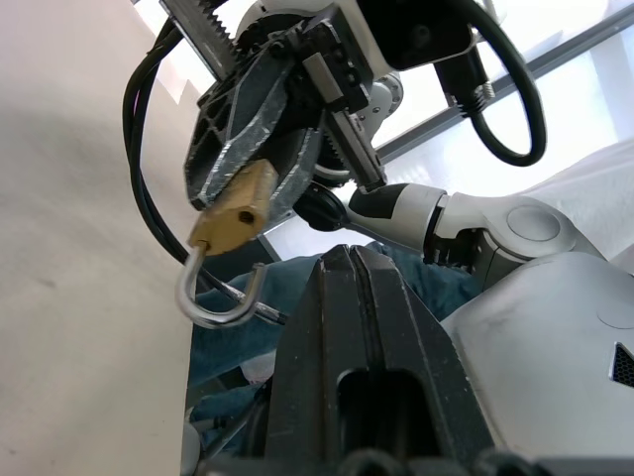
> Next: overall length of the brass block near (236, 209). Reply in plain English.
Physically, the brass block near (236, 209) is about 30 millimetres in length.
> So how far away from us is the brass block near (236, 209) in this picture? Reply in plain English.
Seen from the camera, the brass block near (236, 209) lies at a depth of 98 millimetres.
